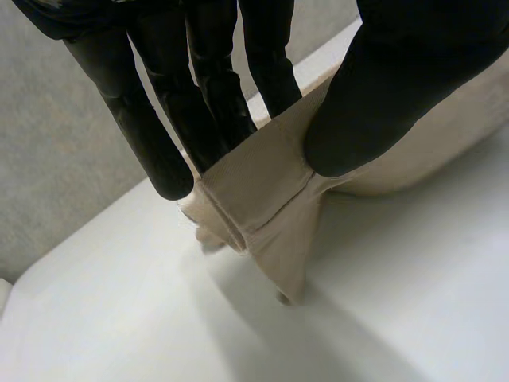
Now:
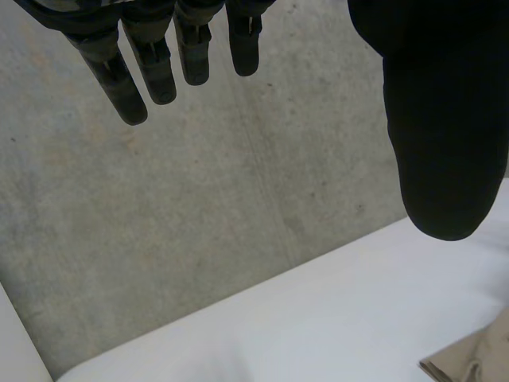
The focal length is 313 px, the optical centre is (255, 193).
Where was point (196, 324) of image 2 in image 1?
[140, 193]
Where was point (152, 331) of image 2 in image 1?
[98, 214]
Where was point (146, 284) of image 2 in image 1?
[72, 169]
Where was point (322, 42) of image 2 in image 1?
out of view
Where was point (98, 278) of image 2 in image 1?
[13, 175]
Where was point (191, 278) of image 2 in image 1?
[119, 152]
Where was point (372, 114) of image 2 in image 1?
out of view
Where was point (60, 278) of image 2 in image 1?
out of view
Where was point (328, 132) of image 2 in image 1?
out of view
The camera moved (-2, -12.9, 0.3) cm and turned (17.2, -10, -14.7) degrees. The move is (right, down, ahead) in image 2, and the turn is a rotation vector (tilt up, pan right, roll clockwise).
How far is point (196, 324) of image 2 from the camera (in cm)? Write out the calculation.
Match in image 1: (140, 193)
Lens distortion: small
Corrected for the turn = (140, 193) rotated by (-17.2, 10, 14.7) degrees = (188, 264)
Parallax in y = 264 - 324 = -60 px
Pixels from centre = 264 - 193 = 71 px
Depth = (focal length * move down - pixels from centre * move ahead) / parallax = (313 * (-12.9) - 71 * 0.3) / (-60) = (-4037.7 - 21.3) / (-60) = -4059 / (-60) = 67.7 cm
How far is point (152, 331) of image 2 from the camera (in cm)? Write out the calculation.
Match in image 1: (98, 214)
Lens distortion: small
Corrected for the turn = (98, 214) rotated by (-17.2, 10, 14.7) degrees = (144, 273)
Parallax in y = 273 - 331 = -58 px
Pixels from centre = 273 - 193 = 80 px
Depth = (focal length * move down - pixels from centre * move ahead) / parallax = (313 * (-12.9) - 80 * 0.3) / (-58) = (-4037.7 - 24) / (-58) = -4061.7 / (-58) = 70.0 cm
